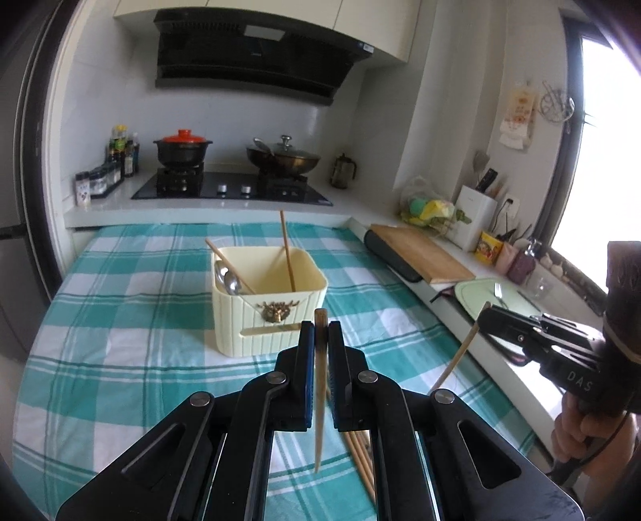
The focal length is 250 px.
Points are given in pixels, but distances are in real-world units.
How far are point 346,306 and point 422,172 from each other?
0.82 metres

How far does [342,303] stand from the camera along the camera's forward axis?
0.53 m

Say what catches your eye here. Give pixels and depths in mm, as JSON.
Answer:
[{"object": "wok", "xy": [281, 158], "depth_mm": 860}, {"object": "upright chopstick", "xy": [287, 249], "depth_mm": 423}, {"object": "teal checked table", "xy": [119, 349], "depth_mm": 284}, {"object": "red-lidded pot", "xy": [182, 148], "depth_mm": 738}, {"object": "cream ribbed holder", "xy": [269, 320], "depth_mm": 330}, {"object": "wooden chopstick", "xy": [319, 421], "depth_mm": 148}]

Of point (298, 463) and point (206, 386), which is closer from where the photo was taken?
point (298, 463)

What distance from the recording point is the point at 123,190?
694mm

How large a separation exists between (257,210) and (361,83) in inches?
41.21

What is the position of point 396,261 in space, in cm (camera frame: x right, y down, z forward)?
(21.7, -1.0, 67.3)

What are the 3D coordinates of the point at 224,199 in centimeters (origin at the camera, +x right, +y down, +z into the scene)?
(-32.1, -22.4, 77.9)

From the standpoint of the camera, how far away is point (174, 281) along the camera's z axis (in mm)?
458

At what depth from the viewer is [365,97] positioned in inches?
44.10

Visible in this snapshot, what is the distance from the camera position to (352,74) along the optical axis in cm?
108.4

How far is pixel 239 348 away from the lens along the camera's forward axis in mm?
342

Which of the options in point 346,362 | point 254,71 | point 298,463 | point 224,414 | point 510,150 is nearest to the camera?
point 224,414

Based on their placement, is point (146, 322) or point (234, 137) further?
point (234, 137)

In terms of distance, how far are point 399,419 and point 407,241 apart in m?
0.73

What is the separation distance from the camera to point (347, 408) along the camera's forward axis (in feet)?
0.22

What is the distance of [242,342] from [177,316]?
0.15m

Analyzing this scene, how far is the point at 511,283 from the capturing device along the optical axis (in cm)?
71.1
